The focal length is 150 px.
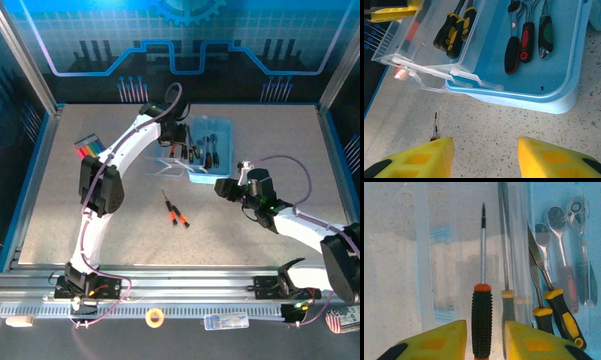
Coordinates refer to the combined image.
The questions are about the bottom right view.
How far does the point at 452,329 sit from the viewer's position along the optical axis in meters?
0.077

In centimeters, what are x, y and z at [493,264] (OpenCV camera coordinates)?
(1.6, -0.9, 21.6)

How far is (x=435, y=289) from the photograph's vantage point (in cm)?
21.3

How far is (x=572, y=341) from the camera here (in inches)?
5.16

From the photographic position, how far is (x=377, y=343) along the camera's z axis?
210mm

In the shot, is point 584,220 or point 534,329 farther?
point 584,220

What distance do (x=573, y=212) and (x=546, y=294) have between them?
0.471 feet

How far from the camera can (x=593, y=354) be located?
225 millimetres

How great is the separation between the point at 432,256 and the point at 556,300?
163mm

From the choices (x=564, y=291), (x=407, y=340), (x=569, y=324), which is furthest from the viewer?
(x=564, y=291)

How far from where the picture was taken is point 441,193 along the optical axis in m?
0.212

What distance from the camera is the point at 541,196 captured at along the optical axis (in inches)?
8.29

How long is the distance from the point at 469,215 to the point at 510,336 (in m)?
0.180

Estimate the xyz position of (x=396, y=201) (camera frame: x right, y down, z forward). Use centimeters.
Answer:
(-11.8, -9.4, 20.9)

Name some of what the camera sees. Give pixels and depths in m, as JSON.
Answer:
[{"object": "yellow-handled drivers", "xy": [558, 311], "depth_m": 0.133}, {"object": "orange-and-black screwdriver", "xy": [481, 324], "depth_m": 0.092}]

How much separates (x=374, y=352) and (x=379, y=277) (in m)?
0.104

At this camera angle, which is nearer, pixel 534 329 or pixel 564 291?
pixel 534 329

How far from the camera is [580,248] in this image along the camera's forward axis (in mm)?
220
